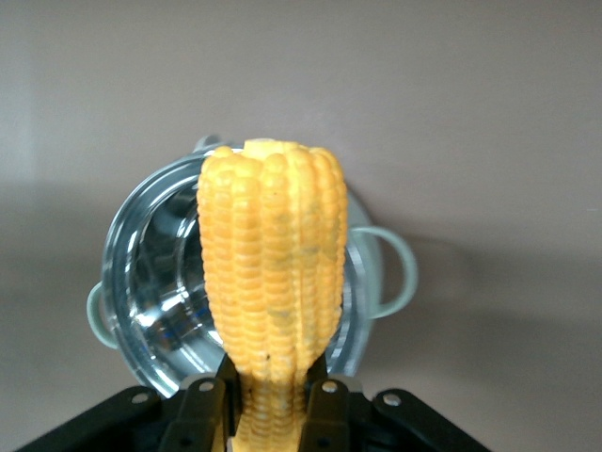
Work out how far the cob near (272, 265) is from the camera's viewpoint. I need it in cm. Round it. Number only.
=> 11
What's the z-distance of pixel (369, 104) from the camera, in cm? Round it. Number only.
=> 37
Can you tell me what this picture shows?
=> A black gripper holds a yellow ear of corn above a shiny metal pot with pale handles on a plain greyish surface.
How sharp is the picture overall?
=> Somewhat soft and slightly blurry.
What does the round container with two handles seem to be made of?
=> It seems to be made of shiny metal.
